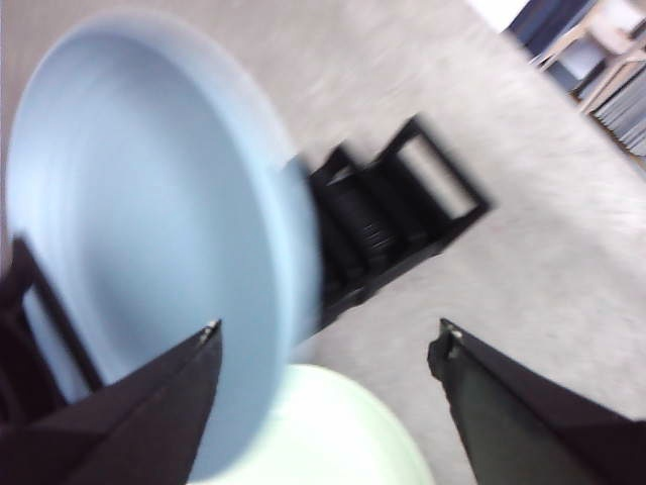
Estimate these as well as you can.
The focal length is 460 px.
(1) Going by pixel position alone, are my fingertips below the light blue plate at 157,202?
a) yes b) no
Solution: a)
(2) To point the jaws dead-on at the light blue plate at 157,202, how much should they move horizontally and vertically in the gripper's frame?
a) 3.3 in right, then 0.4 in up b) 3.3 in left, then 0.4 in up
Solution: b)
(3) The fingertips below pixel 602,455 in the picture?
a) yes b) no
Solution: b)
